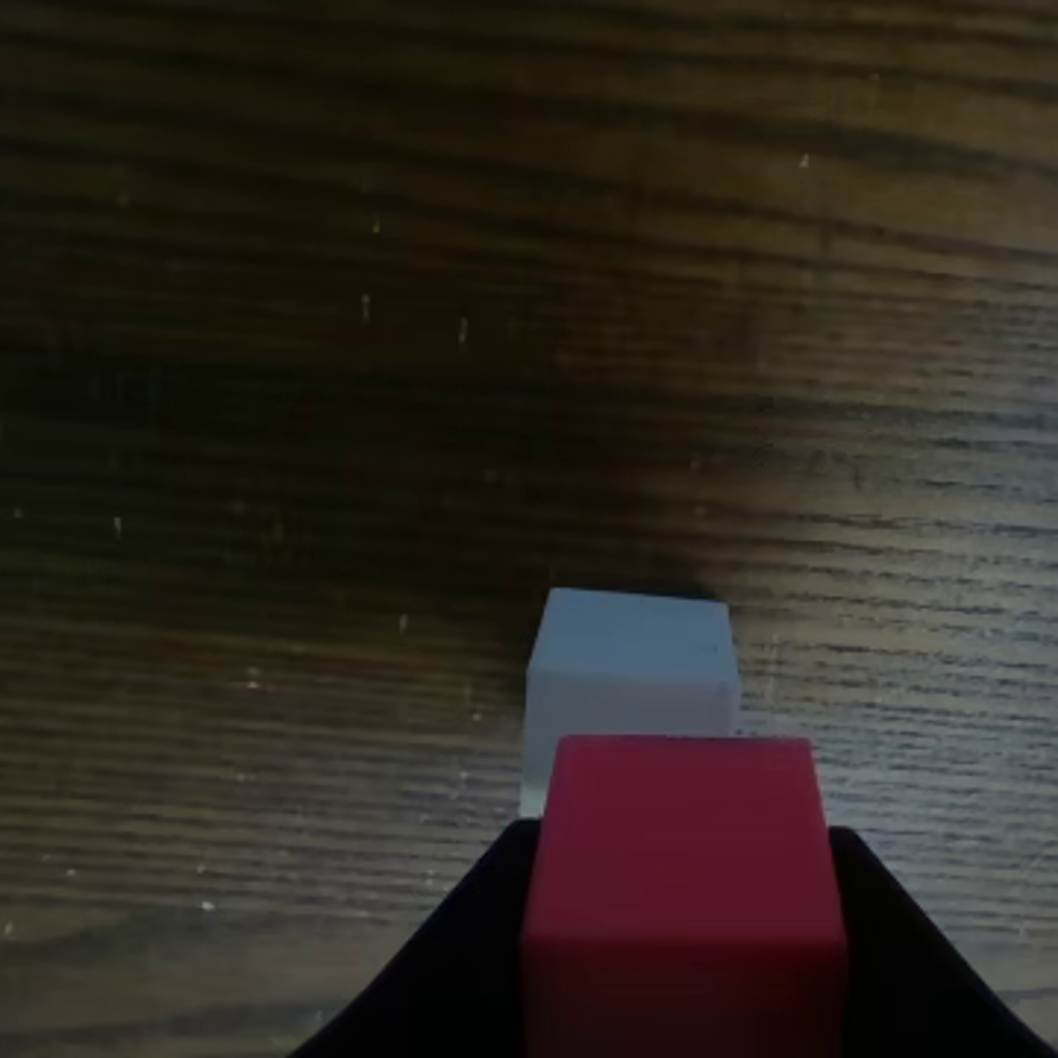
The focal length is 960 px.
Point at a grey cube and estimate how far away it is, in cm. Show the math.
Pixel: (630, 668)
Endpoints: (528, 700), (736, 713)
Span in pixels = √((736 − 528)² + (713 − 700)²) = 208 px
Physical span ≈ 2.6 cm
Distance = focal length × physical span ÷ span in pixels = 960 × 2.6 ÷ 208 = 12.0 cm
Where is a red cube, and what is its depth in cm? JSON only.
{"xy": [683, 862], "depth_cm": 7.9}
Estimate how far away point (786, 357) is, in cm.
12.9
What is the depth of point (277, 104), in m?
0.118
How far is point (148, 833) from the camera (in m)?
0.148
